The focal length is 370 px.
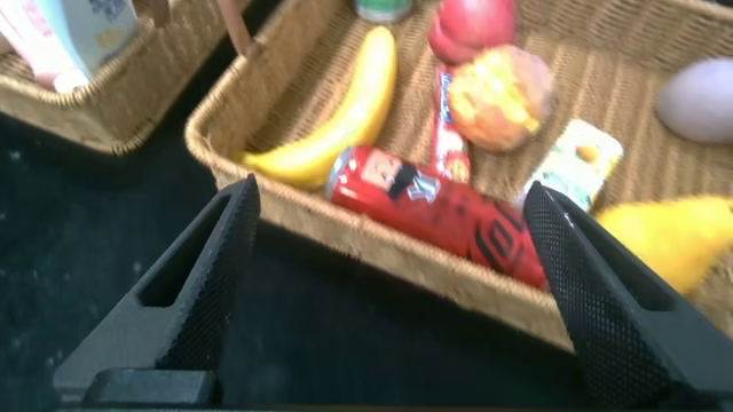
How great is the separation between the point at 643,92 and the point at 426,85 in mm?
201

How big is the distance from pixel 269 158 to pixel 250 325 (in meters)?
0.120

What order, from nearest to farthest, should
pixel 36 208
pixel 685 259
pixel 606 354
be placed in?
1. pixel 606 354
2. pixel 685 259
3. pixel 36 208

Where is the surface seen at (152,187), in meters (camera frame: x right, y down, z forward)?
(-0.169, -0.018, 0.297)

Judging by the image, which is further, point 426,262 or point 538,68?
point 538,68

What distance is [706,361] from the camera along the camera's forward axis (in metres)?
0.068

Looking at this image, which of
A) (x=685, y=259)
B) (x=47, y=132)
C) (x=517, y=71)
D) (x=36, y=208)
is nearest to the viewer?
(x=685, y=259)

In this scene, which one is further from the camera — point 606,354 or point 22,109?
point 22,109

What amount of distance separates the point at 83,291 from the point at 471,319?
0.276 metres

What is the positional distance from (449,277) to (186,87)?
0.943 ft

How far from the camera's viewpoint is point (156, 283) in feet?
0.281

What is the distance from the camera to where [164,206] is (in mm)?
291

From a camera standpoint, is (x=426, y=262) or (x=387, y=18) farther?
(x=387, y=18)

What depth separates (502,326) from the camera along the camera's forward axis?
26.1 cm

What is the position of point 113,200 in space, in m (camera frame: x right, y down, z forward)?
(-0.197, -0.007, 0.292)

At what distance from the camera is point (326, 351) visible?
250 millimetres

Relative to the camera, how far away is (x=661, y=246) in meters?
0.215

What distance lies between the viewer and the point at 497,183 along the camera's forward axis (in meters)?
0.298

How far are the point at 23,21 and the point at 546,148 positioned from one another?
0.424m

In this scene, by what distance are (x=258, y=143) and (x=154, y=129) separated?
9.6 cm

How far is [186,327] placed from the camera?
0.077 metres

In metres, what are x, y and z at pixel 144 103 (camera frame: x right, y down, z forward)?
(-0.180, -0.087, 0.304)

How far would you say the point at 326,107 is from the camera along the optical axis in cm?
32.9
